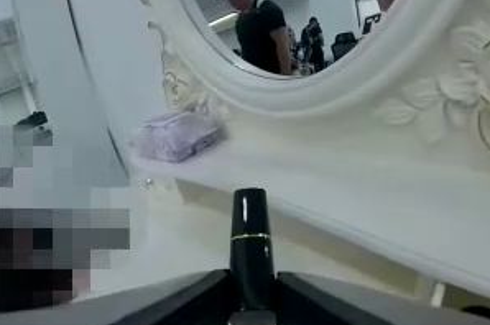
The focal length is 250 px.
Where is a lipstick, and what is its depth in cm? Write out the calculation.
Location: (250, 242)
Edge pixels: (251, 189), (251, 309)
Apparent size = 309 - 189 = 120 px
Physical size: about 6.0 cm
Distance = focal length * physical size / apparent size = 250 * 6.0 / 120 = 12.5 cm
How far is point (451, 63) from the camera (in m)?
0.178
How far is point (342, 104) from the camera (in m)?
0.258
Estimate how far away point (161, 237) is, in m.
0.365
